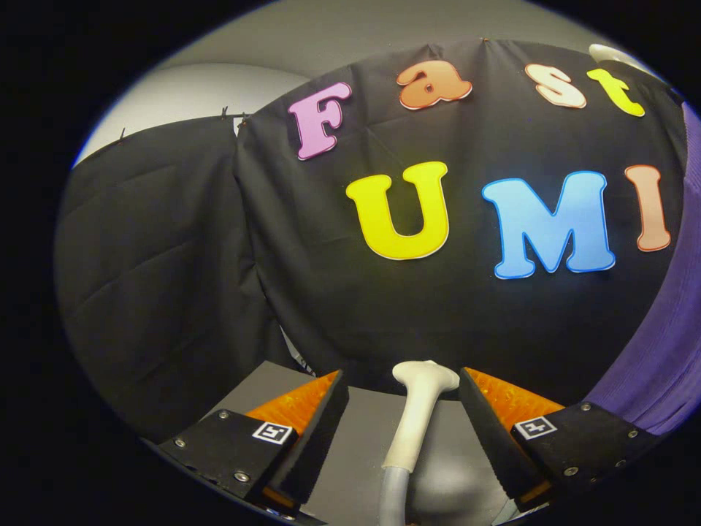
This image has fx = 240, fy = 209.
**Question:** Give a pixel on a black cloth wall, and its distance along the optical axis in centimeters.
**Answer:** x=437, y=314, 68.6 centimeters

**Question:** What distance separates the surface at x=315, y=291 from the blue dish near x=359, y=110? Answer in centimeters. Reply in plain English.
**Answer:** I can't answer that: there isn't a blue dish in the photo.

